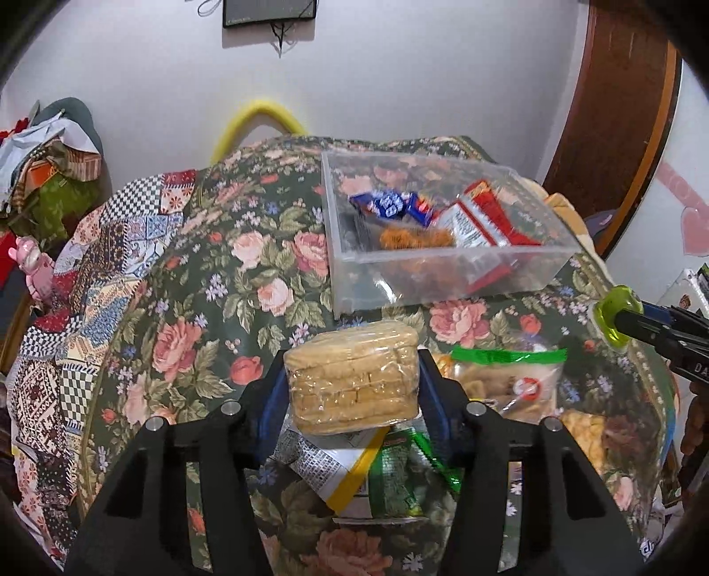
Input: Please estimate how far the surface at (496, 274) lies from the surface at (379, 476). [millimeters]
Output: ~187 mm
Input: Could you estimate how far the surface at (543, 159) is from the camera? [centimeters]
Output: Somewhere near 166.7 cm.
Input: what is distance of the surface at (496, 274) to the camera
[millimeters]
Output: Estimated at 219 mm.
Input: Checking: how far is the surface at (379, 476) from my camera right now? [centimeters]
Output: Looks like 14.2 cm.
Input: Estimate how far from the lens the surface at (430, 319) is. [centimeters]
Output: Maybe 23.0 cm.
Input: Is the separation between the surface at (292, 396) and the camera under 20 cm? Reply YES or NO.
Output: YES
